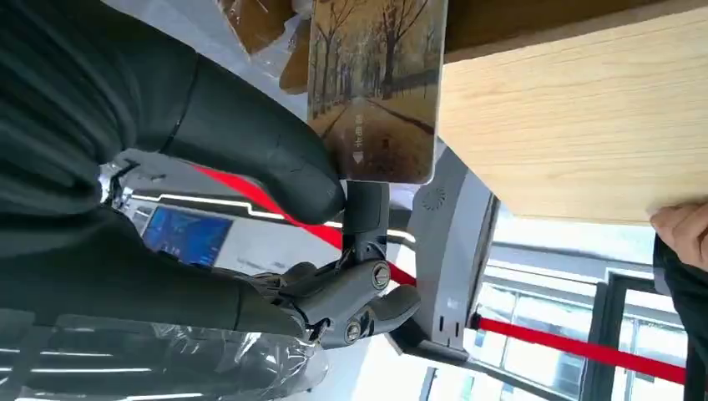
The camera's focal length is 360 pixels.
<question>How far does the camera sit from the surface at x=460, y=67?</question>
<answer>about 0.30 m</answer>
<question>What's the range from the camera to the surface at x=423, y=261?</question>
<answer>about 1.25 m</answer>
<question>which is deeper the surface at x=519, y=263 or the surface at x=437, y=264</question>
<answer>the surface at x=519, y=263</answer>
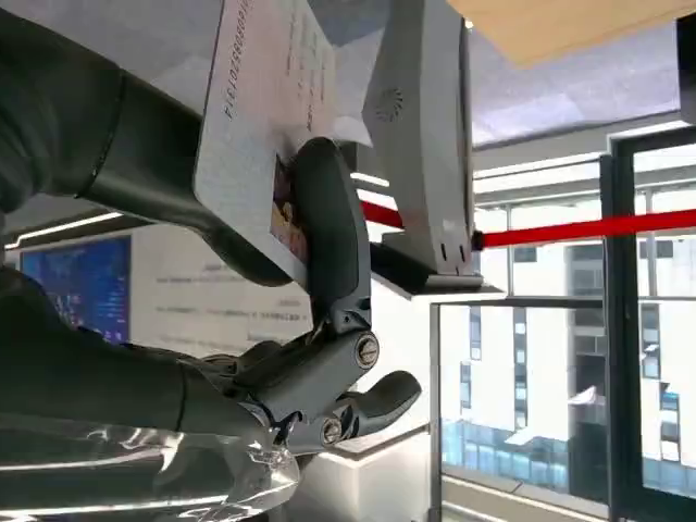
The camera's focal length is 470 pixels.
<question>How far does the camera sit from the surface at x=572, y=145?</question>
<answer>about 3.23 m</answer>
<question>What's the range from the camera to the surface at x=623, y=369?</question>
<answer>about 3.05 m</answer>
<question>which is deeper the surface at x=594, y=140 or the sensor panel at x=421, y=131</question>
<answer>the surface at x=594, y=140</answer>
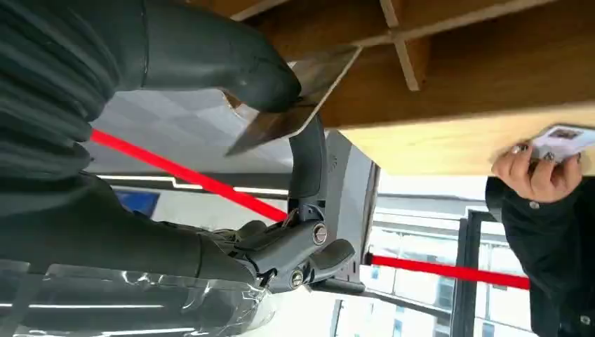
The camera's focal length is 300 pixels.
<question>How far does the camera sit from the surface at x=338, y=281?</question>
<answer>about 1.17 m</answer>
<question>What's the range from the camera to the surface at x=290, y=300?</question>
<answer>about 3.13 m</answer>
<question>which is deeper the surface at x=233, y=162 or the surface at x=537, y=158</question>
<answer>the surface at x=233, y=162</answer>
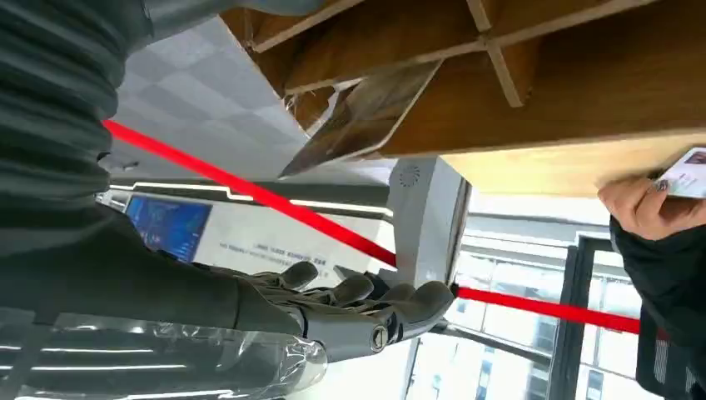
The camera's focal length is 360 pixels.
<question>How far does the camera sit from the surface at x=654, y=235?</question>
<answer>about 0.41 m</answer>
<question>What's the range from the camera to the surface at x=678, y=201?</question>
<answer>about 0.40 m</answer>
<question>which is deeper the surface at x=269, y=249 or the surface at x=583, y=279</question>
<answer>the surface at x=269, y=249</answer>
